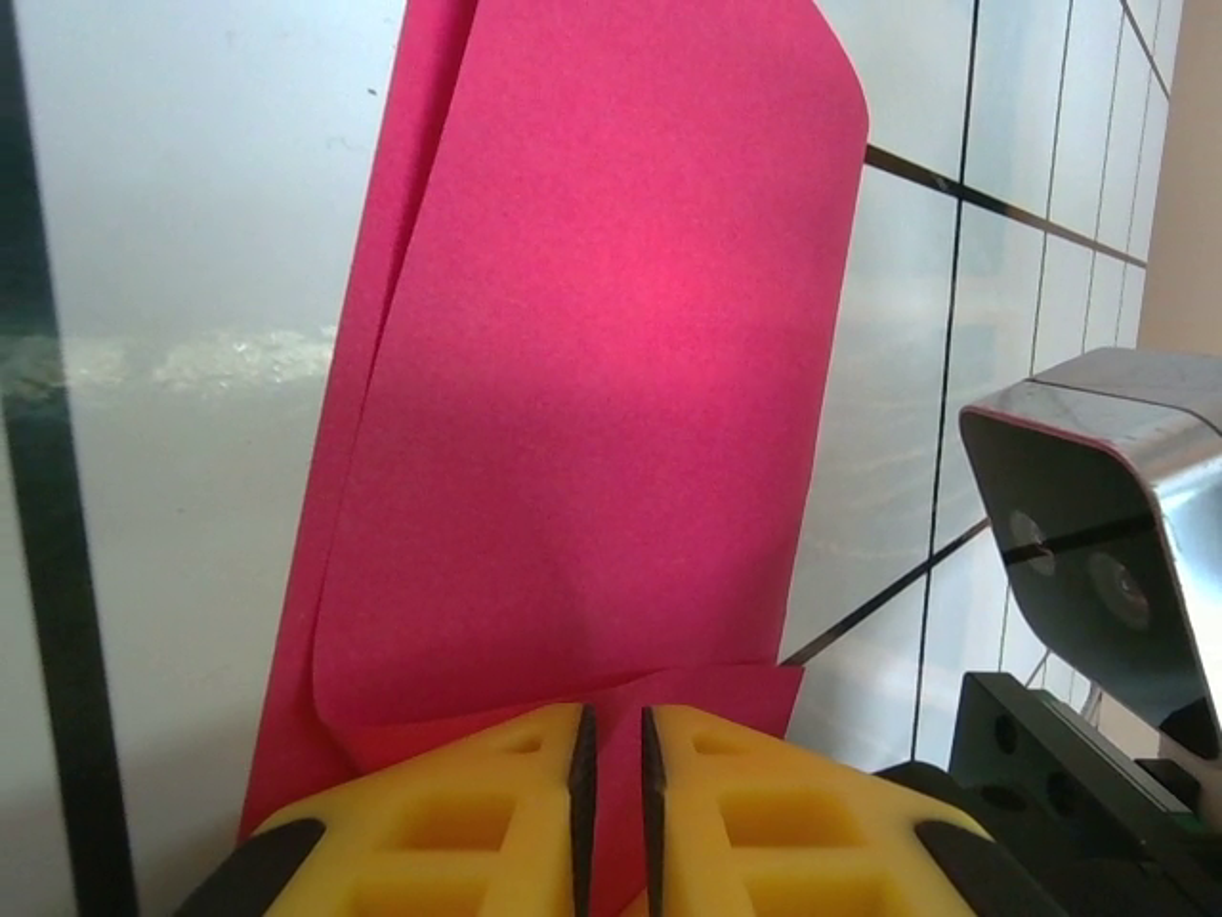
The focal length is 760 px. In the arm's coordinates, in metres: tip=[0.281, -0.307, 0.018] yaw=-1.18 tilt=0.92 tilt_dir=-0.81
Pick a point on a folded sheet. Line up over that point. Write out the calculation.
Folded sheet: pixel (611, 344)
Where the gripper would land: (562, 714)
Offset right in the picture ≈ 0.009 m
Offset up in the picture ≈ 0.048 m
Picture right, in the arm's axes = (cos(yaw), sin(yaw)) = (cos(-1.18), sin(-1.18)) = (0.381, -0.925)
Picture up, in the arm's axes = (-sin(yaw), cos(yaw)) = (0.925, 0.381)
Move = offset right · picture right + offset up · picture up = 0.009 · (0.381, -0.925) + 0.048 · (0.925, 0.381) = (0.048, 0.010) m
Target = tip + move = (0.281, -0.307) + (0.048, 0.010) = (0.329, -0.297) m
Distance to move = √(0.048² + 0.010²) = 0.049 m
Lined up already (within 0.02 m)? 0.049 ≥ 0.02, so no
